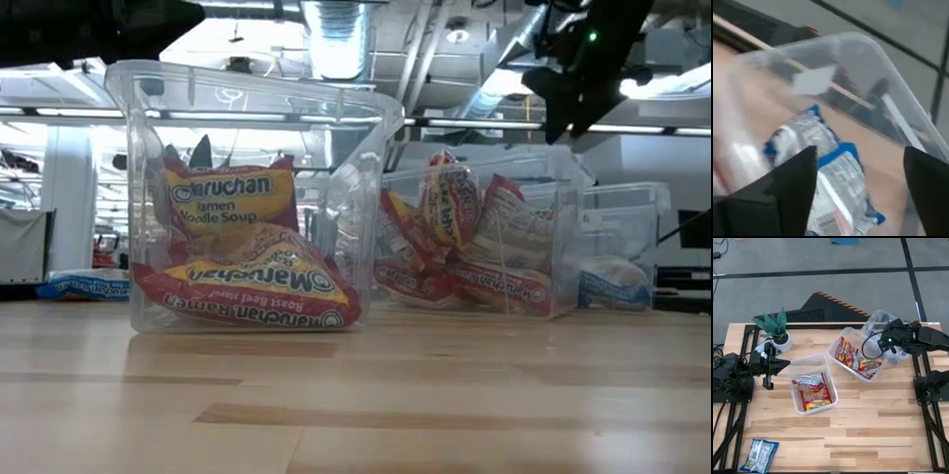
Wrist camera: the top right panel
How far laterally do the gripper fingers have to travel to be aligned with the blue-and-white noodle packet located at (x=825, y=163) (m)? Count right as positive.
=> -0.033
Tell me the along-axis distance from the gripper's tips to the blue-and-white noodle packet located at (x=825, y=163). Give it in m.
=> 0.140
